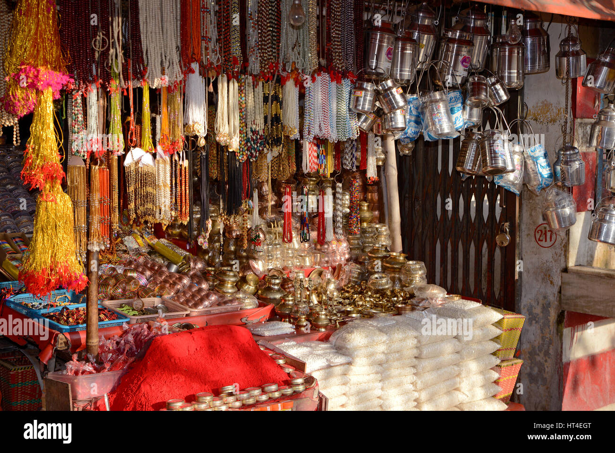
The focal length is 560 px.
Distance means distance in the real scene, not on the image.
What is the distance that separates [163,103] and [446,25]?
2.52m

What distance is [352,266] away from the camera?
16.7 ft

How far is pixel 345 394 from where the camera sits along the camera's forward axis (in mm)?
3318

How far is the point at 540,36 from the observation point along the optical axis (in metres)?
4.25

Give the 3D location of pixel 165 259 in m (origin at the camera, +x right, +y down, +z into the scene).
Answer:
(-1.23, 0.29, 4.88)

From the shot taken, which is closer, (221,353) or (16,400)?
(221,353)

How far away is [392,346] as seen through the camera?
11.6 ft

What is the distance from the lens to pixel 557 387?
14.6ft

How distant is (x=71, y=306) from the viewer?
3912 mm

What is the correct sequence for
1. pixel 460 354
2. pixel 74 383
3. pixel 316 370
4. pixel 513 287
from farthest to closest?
1. pixel 513 287
2. pixel 460 354
3. pixel 316 370
4. pixel 74 383

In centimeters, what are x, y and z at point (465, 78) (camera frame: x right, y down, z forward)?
(134, -125, 477)

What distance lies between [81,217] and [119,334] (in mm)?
949

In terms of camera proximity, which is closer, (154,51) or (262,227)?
(154,51)

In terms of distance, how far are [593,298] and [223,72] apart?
317 cm

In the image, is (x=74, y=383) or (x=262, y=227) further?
(x=262, y=227)

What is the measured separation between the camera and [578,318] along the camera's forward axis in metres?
4.52

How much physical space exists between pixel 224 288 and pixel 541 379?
2.65 meters

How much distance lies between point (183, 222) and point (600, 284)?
3174 mm

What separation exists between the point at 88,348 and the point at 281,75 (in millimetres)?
2189

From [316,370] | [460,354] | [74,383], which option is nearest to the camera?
[74,383]

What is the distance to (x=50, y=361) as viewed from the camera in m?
3.09

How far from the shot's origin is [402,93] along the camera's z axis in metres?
4.18

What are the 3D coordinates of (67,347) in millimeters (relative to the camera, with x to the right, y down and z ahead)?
(-1364, 687, 3195)
